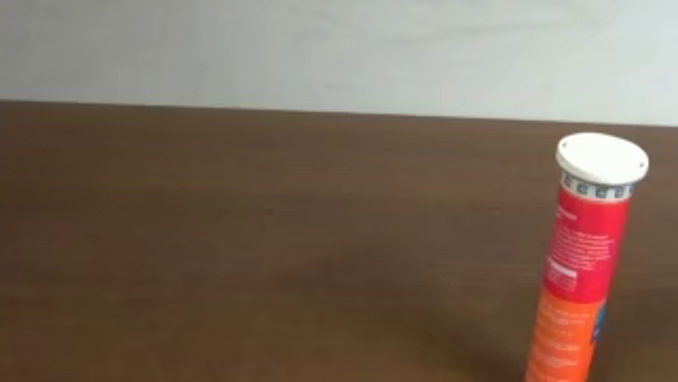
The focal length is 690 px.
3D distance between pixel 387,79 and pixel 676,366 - 36.0 cm
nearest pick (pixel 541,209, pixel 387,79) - pixel 541,209
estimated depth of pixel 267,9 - 59.5 cm
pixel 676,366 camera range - 33.9 cm
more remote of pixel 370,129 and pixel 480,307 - pixel 370,129
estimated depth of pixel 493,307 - 38.7 cm
